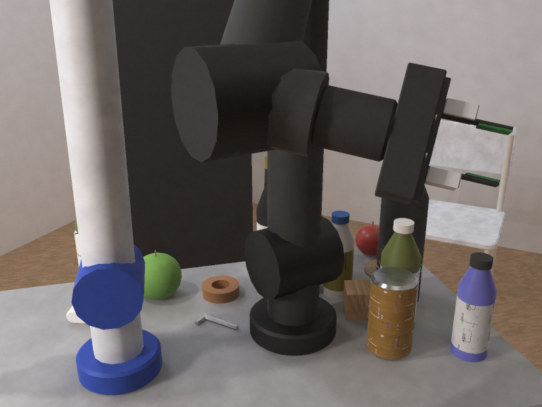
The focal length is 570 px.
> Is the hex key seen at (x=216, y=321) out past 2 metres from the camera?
No
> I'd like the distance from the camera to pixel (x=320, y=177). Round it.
Around 0.79 metres
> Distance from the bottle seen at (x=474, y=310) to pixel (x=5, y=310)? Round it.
Around 0.75 metres
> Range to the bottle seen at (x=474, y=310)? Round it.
Around 0.80 metres
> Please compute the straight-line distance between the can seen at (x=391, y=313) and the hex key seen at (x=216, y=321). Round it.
Around 0.29 metres
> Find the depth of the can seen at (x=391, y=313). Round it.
Around 0.80 metres
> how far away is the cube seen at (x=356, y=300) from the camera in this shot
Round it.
Around 0.92 metres
